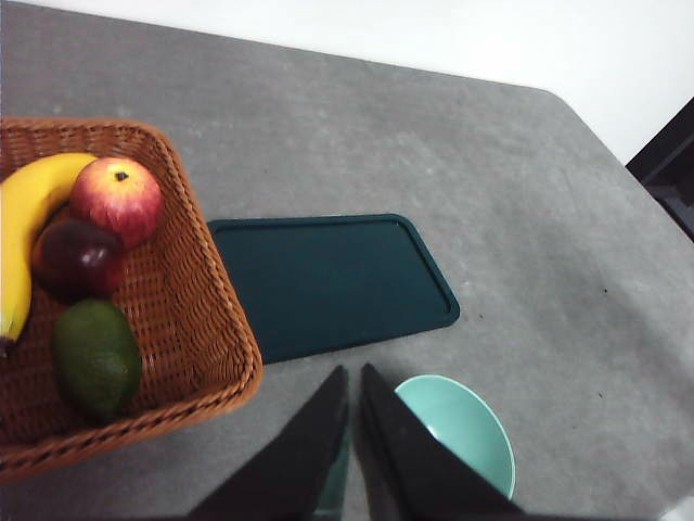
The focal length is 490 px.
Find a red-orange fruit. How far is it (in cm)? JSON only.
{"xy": [117, 198], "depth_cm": 39.0}
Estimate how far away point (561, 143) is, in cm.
100.1
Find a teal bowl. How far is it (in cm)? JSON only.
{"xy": [461, 429], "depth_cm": 44.6}
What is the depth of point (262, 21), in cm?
76.4
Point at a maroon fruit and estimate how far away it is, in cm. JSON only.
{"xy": [75, 259], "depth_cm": 35.6}
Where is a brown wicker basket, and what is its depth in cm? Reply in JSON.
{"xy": [215, 327], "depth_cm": 38.8}
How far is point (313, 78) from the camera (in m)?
0.779
